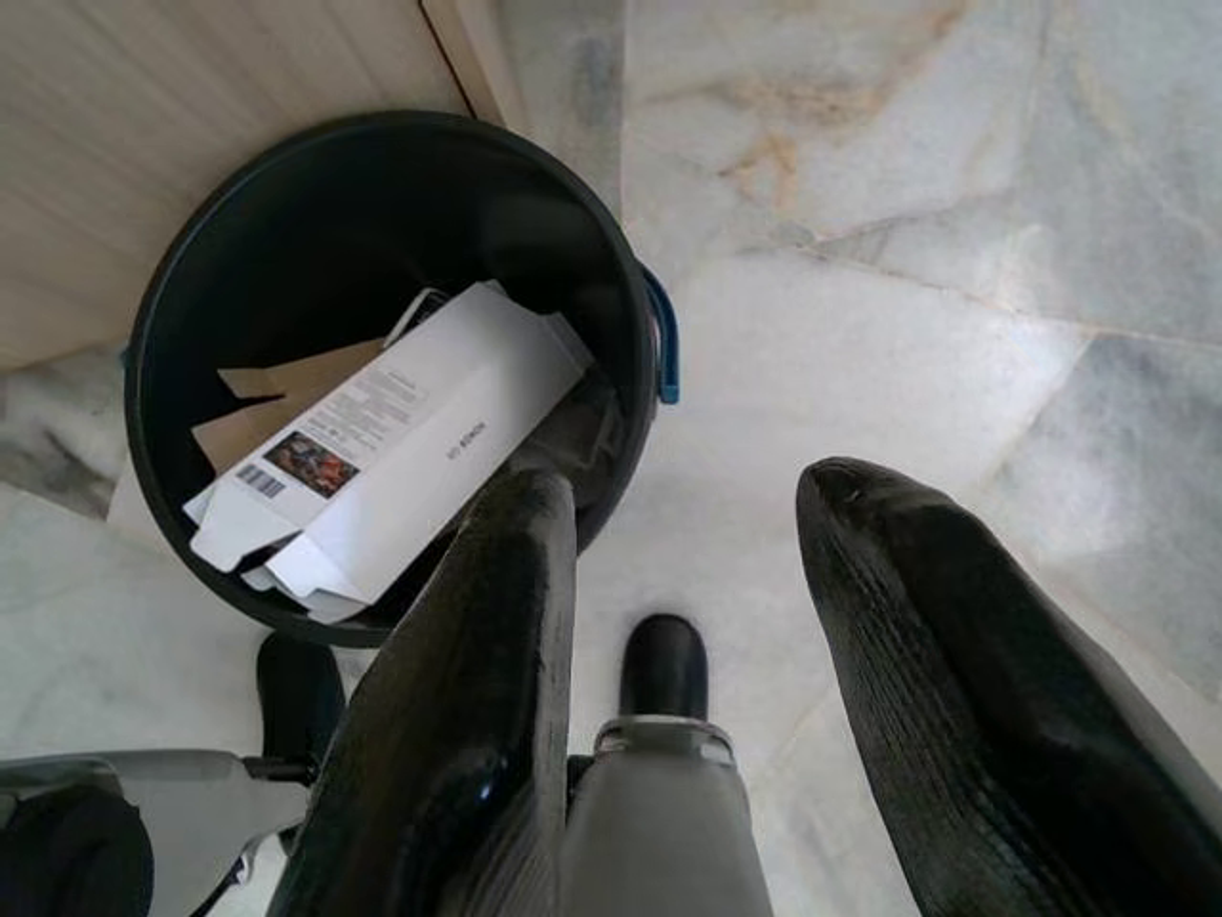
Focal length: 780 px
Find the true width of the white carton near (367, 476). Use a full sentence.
The white carton near (367, 476) is approximately 11.0 centimeters in width.

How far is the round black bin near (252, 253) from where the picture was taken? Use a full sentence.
The round black bin near (252, 253) sits 47.6 centimeters from the camera.

